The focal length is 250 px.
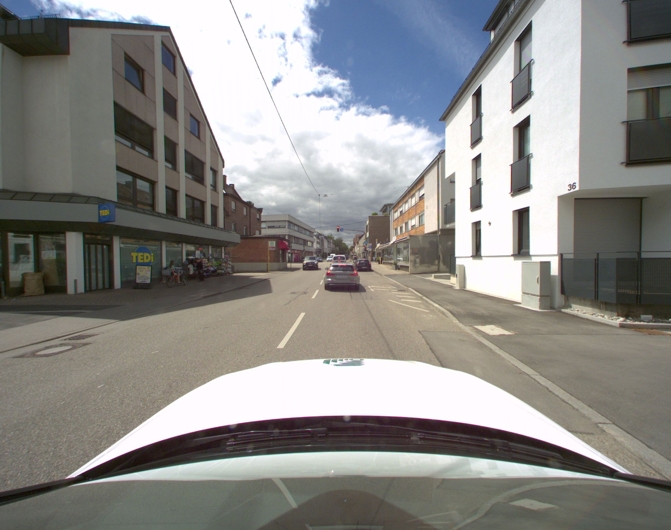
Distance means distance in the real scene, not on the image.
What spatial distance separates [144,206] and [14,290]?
6645mm

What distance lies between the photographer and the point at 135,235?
12.2 metres

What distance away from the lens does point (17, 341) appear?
203 inches

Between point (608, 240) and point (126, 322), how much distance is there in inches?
546

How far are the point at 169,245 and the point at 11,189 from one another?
6.59 metres

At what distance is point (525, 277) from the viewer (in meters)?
7.77

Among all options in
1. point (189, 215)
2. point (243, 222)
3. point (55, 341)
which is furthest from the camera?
point (243, 222)

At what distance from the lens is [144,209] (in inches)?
575

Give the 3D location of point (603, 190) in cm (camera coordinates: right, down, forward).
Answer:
(692, -190, 660)

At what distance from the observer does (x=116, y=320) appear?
7.09 metres

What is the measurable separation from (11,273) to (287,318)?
38.5 feet

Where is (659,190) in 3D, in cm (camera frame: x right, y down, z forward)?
(856, -193, 673)

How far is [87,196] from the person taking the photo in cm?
1078

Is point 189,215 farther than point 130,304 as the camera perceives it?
Yes

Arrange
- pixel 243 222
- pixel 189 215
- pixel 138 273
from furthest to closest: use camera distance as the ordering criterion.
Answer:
pixel 243 222
pixel 189 215
pixel 138 273

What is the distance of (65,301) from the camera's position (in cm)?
904

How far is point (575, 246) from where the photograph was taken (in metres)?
7.34

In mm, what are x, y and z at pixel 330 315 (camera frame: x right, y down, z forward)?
(-278, 1437, 6983)

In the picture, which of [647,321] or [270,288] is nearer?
[647,321]

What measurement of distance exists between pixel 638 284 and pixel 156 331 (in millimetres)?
10864

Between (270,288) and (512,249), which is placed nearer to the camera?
(512,249)

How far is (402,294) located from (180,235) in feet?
44.3

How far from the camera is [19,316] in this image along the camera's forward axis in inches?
272
